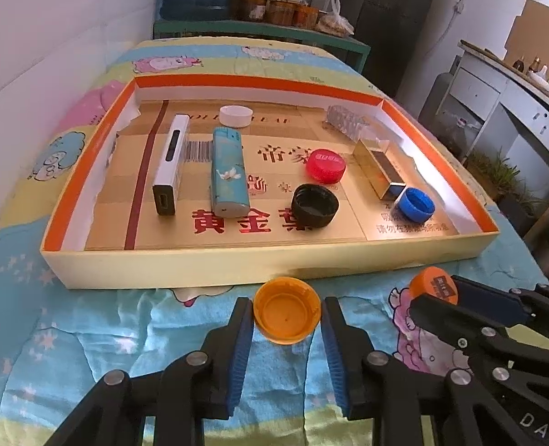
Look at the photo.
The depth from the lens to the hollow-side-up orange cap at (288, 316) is 125 mm.
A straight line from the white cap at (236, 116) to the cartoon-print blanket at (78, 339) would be 210 mm long.
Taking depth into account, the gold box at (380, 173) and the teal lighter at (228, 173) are 120 mm apart.
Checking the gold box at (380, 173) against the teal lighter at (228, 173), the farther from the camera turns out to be the gold box.
